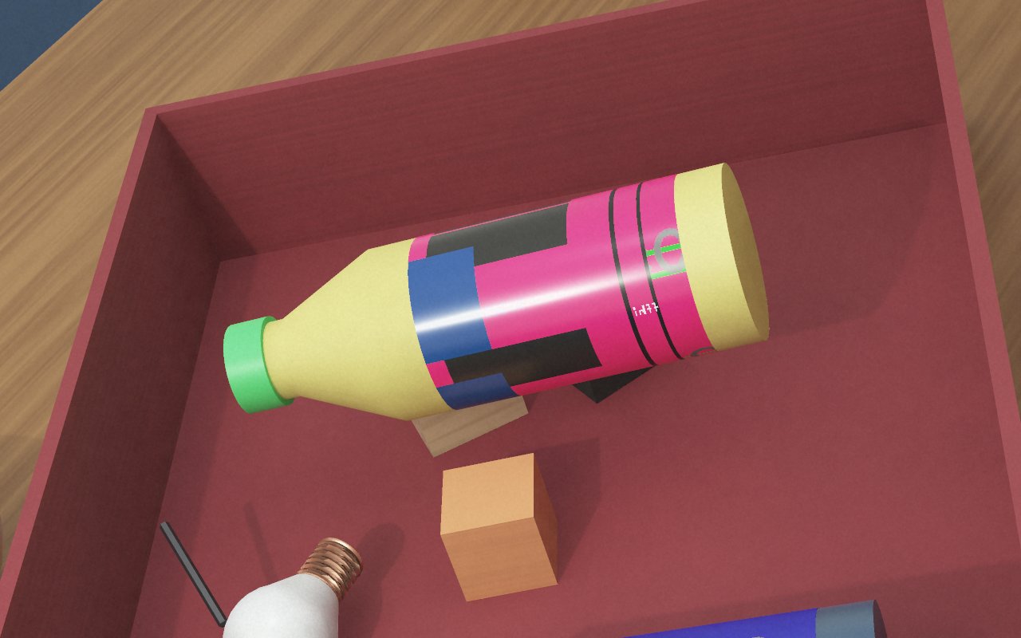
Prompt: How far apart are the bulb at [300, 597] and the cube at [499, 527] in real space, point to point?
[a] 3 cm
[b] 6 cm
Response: [b] 6 cm

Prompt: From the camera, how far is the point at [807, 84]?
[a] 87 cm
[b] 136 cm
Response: [a] 87 cm

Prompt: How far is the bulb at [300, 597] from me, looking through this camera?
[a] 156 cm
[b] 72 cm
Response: [b] 72 cm

